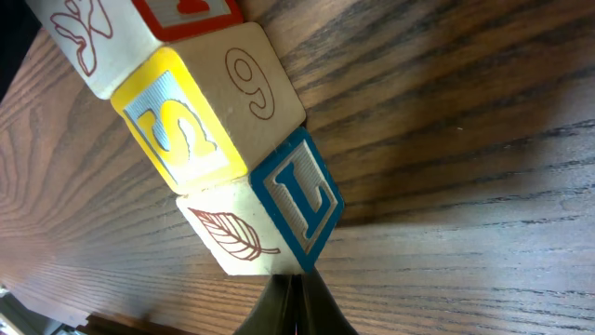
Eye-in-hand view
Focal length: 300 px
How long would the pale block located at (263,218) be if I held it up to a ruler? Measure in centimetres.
That's around 4cm.
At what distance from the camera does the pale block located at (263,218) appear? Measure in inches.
Roughly 3in from the viewpoint.
